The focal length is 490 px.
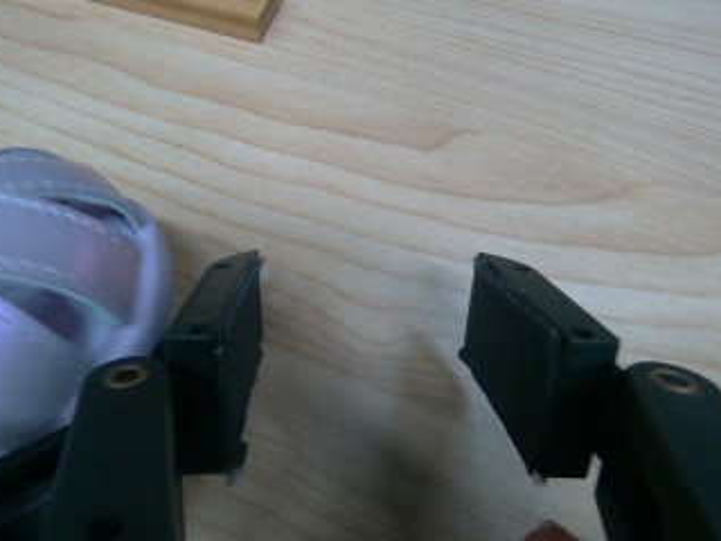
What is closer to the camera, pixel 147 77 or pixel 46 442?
pixel 46 442

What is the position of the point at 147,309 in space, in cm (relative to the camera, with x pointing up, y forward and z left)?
(-0.7, 7.9, 3.6)

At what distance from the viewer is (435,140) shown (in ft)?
0.49

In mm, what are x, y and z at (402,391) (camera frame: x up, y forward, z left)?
(-28, 113, -9)

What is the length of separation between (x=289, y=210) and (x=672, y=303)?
4.05 inches

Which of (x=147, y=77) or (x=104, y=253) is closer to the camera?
(x=104, y=253)

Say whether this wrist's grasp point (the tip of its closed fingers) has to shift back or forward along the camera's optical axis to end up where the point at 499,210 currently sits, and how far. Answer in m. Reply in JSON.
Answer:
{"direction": "forward", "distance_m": 0.028}

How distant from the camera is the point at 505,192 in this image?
144mm

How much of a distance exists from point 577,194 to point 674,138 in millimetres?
44

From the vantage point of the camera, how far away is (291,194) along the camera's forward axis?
0.13 metres

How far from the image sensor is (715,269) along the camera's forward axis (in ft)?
0.46

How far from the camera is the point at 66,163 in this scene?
0.277 ft

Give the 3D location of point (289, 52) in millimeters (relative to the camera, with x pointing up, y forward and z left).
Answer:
(72, 159, 24)

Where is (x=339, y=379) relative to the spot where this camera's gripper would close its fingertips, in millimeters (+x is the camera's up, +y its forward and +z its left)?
(-19, 0, 4)

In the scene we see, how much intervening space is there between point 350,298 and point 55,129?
99 mm

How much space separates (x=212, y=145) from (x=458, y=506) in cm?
11.2

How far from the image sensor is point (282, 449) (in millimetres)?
104

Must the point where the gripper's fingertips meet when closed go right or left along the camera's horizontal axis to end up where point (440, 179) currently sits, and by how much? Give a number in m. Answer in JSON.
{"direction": "right", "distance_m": 0.024}

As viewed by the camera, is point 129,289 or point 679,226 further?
point 679,226

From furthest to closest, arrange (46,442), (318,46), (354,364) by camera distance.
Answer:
(318,46) > (354,364) > (46,442)

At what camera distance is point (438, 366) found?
0.385 feet

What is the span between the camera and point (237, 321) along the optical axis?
0.250ft

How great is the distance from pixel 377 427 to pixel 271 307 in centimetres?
3.7

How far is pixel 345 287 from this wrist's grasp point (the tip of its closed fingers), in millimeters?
11

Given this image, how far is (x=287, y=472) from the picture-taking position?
10.2cm

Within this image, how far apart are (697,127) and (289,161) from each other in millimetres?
130

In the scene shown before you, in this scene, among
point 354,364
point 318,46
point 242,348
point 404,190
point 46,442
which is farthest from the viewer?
point 318,46
